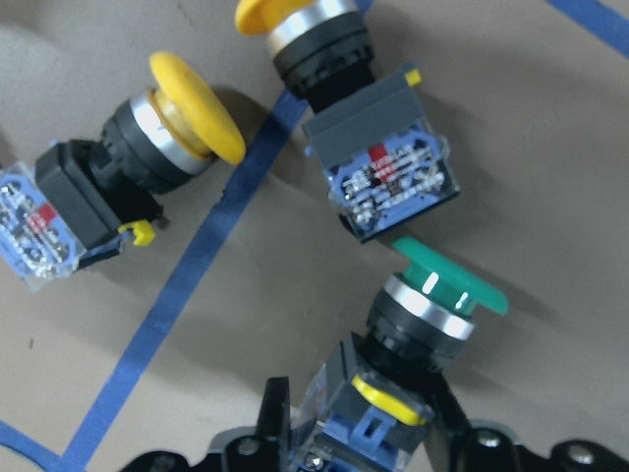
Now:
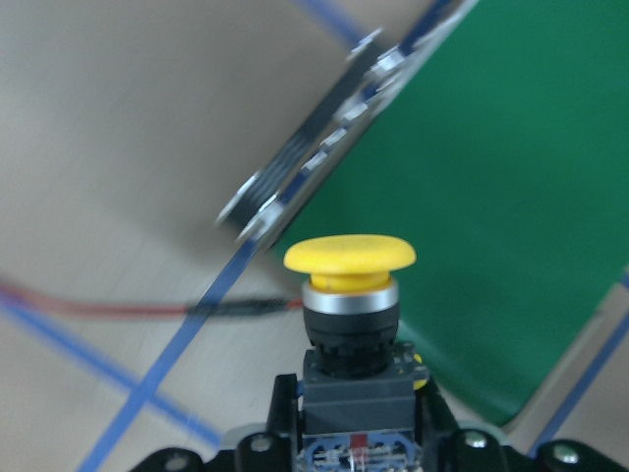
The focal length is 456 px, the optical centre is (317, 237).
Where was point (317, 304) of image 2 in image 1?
moved
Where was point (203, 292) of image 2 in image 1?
out of view
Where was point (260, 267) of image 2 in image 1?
out of view
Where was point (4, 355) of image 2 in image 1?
out of view
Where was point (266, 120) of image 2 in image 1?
out of view
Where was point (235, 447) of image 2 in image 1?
on the gripper
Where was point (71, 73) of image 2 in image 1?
out of view
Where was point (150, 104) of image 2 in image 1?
out of view
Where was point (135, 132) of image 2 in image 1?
out of view
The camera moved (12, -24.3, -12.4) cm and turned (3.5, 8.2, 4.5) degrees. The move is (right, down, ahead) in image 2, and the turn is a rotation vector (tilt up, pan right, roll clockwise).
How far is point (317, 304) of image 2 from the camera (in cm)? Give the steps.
Match in image 1: it moved, so can't triangulate
Depth by eye ≈ 12.7 cm
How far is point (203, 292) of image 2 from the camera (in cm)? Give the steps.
Match in image 1: out of view, so can't triangulate
Depth by eye ≈ 28.0 cm
